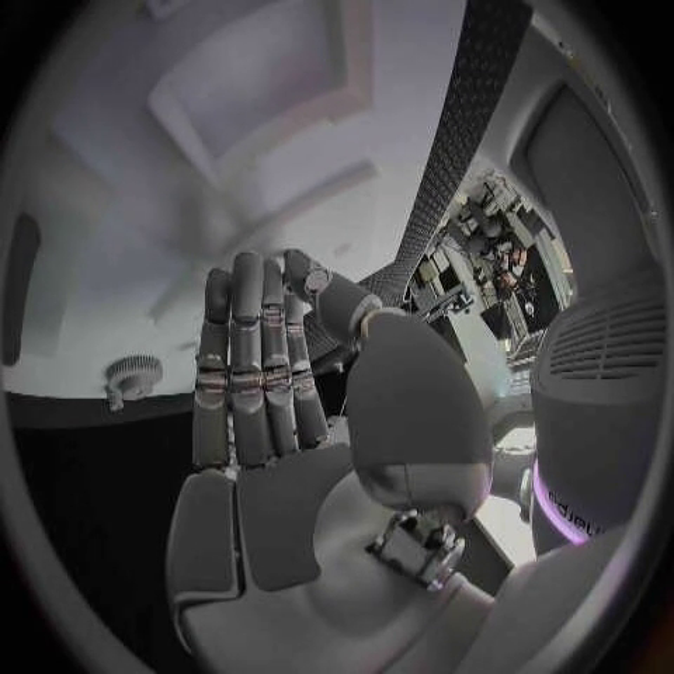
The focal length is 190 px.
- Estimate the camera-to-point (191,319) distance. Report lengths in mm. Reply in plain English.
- About 134 millimeters.
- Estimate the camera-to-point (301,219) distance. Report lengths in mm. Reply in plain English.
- About 114 millimeters.
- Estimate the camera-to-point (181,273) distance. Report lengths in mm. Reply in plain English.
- About 94 millimeters.
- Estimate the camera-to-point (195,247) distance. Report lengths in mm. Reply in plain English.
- About 87 millimeters.
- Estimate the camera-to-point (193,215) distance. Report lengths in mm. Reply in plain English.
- About 71 millimeters.
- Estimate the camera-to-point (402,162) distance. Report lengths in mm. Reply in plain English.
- About 106 millimeters.
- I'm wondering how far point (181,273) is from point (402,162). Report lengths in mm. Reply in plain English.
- Estimated: 159 millimeters.
